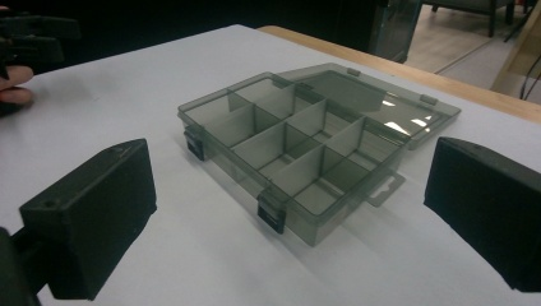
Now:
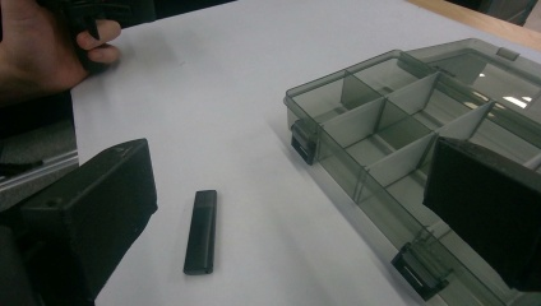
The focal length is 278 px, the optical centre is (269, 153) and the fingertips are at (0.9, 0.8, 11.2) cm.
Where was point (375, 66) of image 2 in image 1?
[252, 86]
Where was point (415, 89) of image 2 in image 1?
[279, 98]
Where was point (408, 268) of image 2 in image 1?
[264, 212]
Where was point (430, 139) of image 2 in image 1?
[283, 127]
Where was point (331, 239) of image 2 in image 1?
[216, 209]
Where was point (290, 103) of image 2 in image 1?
[183, 116]
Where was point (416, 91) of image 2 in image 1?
[282, 99]
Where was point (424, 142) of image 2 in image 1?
[278, 129]
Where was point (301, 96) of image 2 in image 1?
[192, 110]
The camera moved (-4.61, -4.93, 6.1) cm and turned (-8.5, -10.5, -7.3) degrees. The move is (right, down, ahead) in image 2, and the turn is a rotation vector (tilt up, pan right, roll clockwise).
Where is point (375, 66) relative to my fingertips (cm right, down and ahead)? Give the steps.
Same point in image 1: (252, 86)
Lens distortion: small
With the camera's turn undone = (252, 86) rotated by (8.5, 10.5, 7.3) degrees = (315, 41)
Parallax in x = 315 - 375 = -60 px
Pixels from centre = 315 - 269 = 46 px
Depth = (focal length * move right - pixels from centre * move ahead) / parallax = (278 * (-4.61) - 46 * 6.1) / (-60) = (-1281.58 - 280.6) / (-60) = -1562.18 / (-60) = 26.0 cm
Right of the camera = (x - centre x) * depth / focal length = (375 - 269) * 26.0 / 278 = 9.9 cm
Down from the camera = (y - centre y) * depth / focal length = (66 - 153) * 26.0 / 278 = -8.1 cm
Offset = (right, down, depth) - fingertips = (9.9, -8.1, 26.0) - (0.9, 0.8, 11.2) = (9.0, -8.9, 14.8) cm
If I closed now, would that point be between the fingertips? no
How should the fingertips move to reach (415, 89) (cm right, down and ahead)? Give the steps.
Same point in image 1: (279, 98)
Lens distortion: small
With the camera's turn undone = (279, 98) rotated by (8.5, 10.5, 7.3) degrees = (343, 57)
Parallax in x = 343 - 415 = -72 px
Pixels from centre = 343 - 269 = 74 px
Depth = (focal length * move right - pixels from centre * move ahead) / parallax = (278 * (-4.61) - 74 * 6.1) / (-72) = (-1281.58 - 451.4) / (-72) = -1732.98 / (-72) = 24.1 cm
Right of the camera = (x - centre x) * depth / focal length = (415 - 269) * 24.1 / 278 = 12.7 cm
Down from the camera = (y - centre y) * depth / focal length = (89 - 153) * 24.1 / 278 = -5.5 cm
Offset = (right, down, depth) - fingertips = (12.7, -5.5, 24.1) - (0.9, 0.8, 11.2) = (11.8, -6.3, 12.9) cm
If I closed now, would that point be between the fingertips? no
